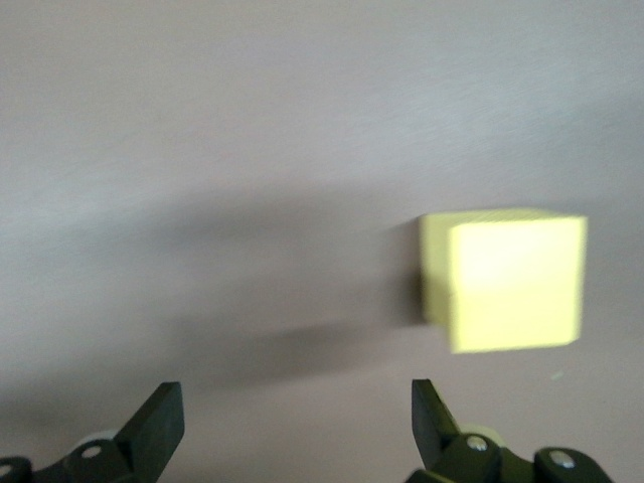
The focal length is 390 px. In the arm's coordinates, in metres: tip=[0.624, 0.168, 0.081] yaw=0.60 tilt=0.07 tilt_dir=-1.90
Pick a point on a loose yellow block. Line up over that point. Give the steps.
Loose yellow block: pixel (502, 280)
Going straight down, the gripper lands at: (313, 315)
Gap right in the picture ≈ 0.092 m
Gap up in the picture ≈ 0.037 m
Picture right, in the arm's axes = (cos(yaw), sin(yaw)) = (cos(0.60), sin(0.60)) = (0.825, 0.565)
Picture up, in the arm's axes = (-sin(yaw), cos(yaw)) = (-0.565, 0.825)
Move = gap right · picture right + gap up · picture up = 0.092 · (0.825, 0.565) + 0.037 · (-0.565, 0.825) = (0.055, 0.083) m
Target = tip + move = (0.624, 0.168) + (0.055, 0.083) = (0.679, 0.251) m
Length of the move = √(0.055² + 0.083²) = 0.100 m
Lined up before the move (within 0.02 m)? 0.100 ≥ 0.02, so no
